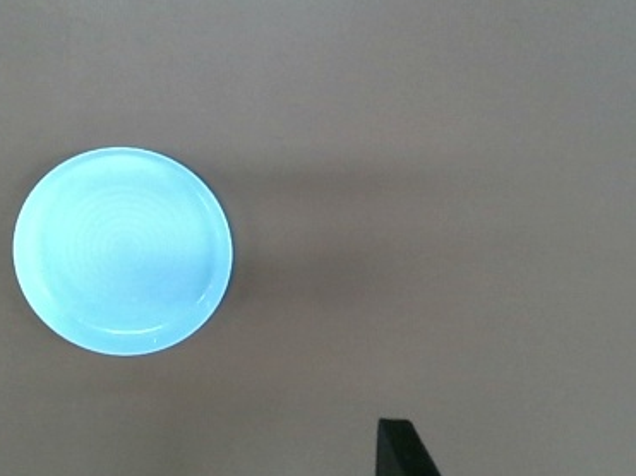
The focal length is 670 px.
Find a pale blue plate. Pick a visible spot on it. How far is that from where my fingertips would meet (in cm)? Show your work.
Where the fingertips would meet: at (188, 435), depth ≈ 16.4 cm
Pale blue plate: at (122, 238), depth ≈ 57.8 cm
Ahead = object depth - fingertip depth = 57.8 - 16.4 = 41.4 cm
Right of the fingertips ≈ -8.5 cm
Down from the fingertips ≈ -2.1 cm
Total distance = sqrt(ahead^2 + right^2 + down^2) = sqrt(41.4^2 + (-8.5)^2 + (-2.1)^2) = 42.3 cm
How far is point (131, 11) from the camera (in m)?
0.540
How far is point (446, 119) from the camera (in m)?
0.565
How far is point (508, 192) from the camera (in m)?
0.579
